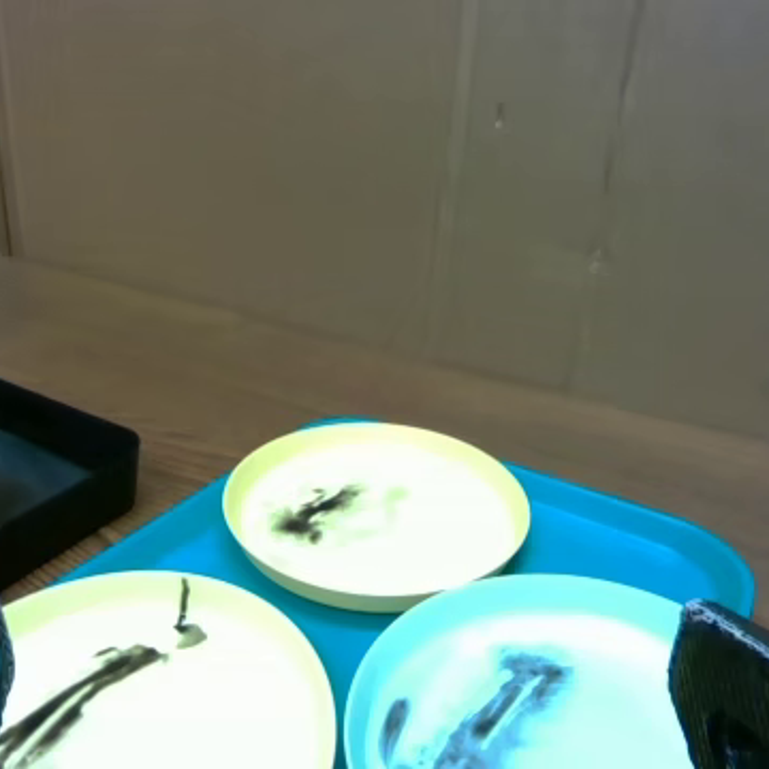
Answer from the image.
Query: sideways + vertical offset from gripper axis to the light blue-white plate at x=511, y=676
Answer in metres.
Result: You'd move 0.079 metres right and 0.183 metres down.
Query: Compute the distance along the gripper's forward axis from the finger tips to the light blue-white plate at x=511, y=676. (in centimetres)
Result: The light blue-white plate at x=511, y=676 is 16.1 centimetres ahead.
